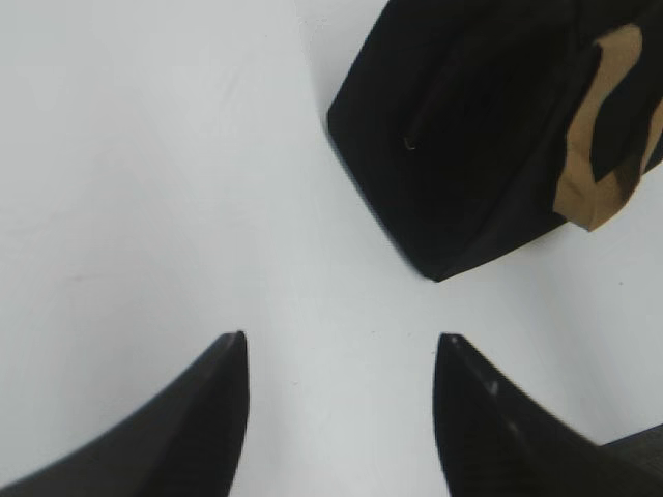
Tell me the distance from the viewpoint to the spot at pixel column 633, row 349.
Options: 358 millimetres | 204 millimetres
358 millimetres
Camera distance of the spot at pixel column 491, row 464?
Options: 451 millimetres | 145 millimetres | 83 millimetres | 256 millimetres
83 millimetres
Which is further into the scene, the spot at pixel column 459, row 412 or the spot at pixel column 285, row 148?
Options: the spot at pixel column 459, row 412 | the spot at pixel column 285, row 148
the spot at pixel column 285, row 148
